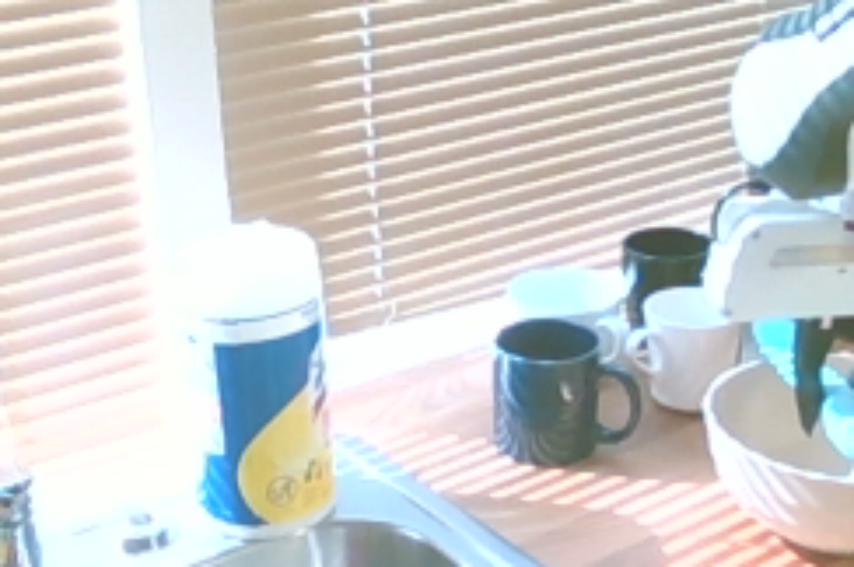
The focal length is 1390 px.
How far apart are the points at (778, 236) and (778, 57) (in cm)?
18.2
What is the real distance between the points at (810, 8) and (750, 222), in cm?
19.7
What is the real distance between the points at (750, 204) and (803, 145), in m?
0.167
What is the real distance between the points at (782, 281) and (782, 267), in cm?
1.0
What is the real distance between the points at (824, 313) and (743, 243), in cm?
8.0
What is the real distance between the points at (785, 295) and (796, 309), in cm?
1.4
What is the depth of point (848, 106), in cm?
66.6
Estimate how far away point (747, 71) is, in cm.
72.7
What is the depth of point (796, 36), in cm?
69.0
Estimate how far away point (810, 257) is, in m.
0.870
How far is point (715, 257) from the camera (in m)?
0.878
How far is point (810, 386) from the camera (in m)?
0.927
